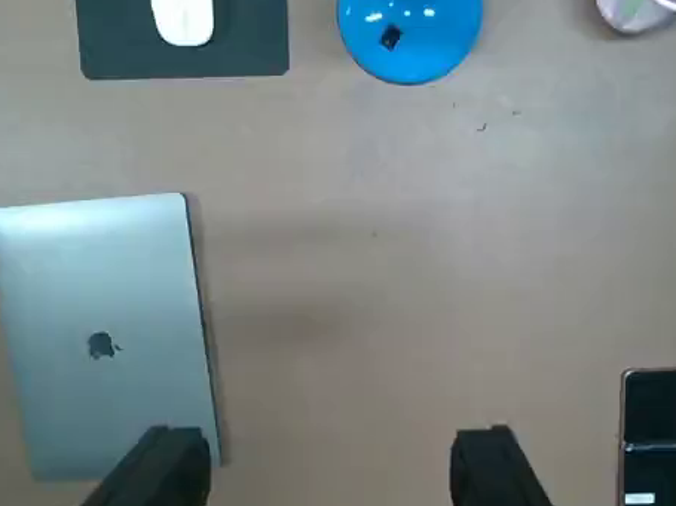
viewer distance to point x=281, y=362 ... 60.9 centimetres
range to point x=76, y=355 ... 62.2 centimetres
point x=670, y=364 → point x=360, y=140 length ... 39.7 centimetres
